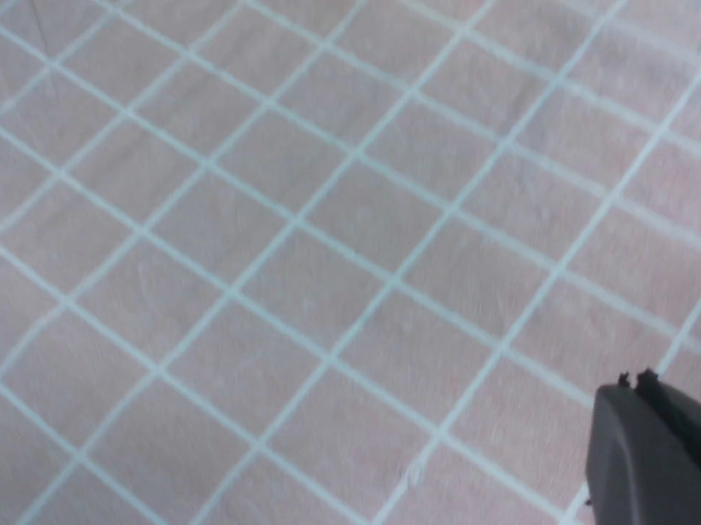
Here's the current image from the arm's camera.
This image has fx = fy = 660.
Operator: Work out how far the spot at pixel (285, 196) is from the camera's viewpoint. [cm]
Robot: 27.8 cm
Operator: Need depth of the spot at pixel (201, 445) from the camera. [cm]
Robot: 23.7 cm
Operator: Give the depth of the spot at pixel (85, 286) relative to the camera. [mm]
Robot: 269 mm
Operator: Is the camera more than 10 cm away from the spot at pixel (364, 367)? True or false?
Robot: true
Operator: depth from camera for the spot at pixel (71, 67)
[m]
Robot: 0.319 m
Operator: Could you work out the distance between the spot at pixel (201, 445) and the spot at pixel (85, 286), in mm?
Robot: 83 mm
